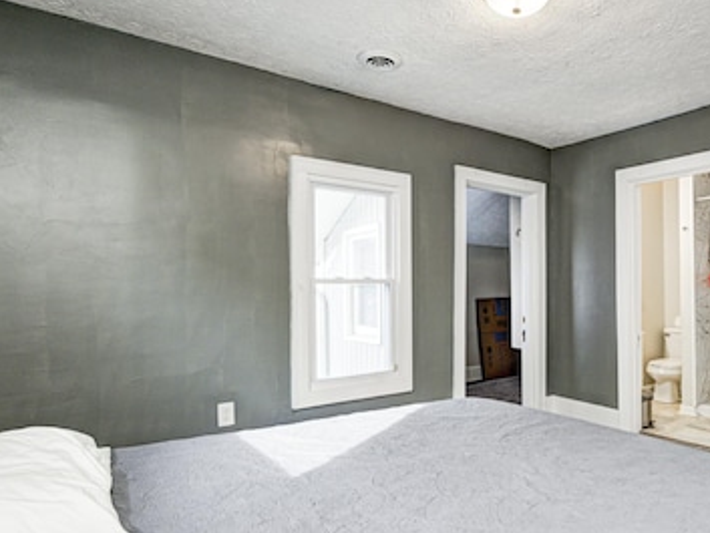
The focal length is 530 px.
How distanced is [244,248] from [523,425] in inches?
73.4

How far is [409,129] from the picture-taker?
148 inches

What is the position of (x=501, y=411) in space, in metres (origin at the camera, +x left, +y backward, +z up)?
(-0.65, -2.21, -0.63)

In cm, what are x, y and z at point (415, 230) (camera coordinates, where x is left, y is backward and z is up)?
(-45, -373, 25)

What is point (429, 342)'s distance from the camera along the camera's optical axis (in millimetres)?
3746

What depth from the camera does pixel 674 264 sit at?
5130 millimetres

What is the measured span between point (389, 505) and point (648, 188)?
16.3ft

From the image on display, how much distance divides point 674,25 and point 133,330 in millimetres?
3014

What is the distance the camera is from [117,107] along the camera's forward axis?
9.54 ft

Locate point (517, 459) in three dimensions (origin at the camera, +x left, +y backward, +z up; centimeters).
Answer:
(-53, -161, -62)

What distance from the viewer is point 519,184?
4.31 m

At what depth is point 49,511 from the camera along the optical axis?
3.94 feet

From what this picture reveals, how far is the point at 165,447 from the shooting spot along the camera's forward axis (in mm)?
2071

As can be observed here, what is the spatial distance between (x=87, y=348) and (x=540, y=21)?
2.61 meters

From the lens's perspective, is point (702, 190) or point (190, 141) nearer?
point (190, 141)

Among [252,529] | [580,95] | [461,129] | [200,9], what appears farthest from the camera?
[461,129]

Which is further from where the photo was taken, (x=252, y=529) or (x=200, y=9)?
(x=200, y=9)

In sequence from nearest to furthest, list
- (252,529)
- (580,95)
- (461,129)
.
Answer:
(252,529)
(580,95)
(461,129)

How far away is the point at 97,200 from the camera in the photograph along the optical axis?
2.84 metres

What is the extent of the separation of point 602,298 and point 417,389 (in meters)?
1.74

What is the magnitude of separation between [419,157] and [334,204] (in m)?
0.68

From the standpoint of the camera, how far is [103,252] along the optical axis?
2833mm

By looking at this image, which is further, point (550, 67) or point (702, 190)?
point (702, 190)
